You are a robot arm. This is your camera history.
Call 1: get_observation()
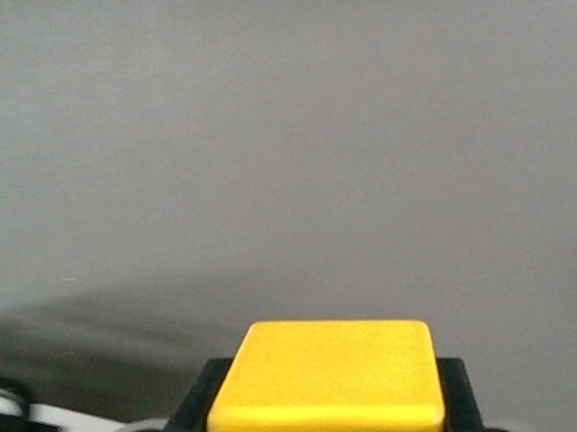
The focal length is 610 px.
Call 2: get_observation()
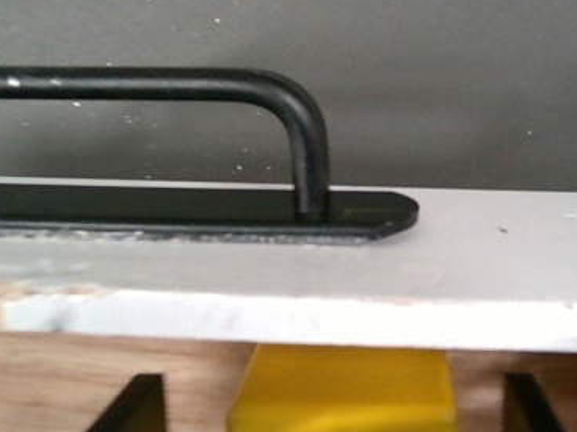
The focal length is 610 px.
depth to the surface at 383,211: 0.131 m
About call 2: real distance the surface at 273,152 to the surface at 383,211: 0.161 m
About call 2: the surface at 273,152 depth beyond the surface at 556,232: 0.156 m
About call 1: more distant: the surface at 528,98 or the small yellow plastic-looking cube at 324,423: The surface at 528,98
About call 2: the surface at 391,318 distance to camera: 0.100 m
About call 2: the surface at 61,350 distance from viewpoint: 0.191 m
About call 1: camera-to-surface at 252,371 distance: 0.144 m
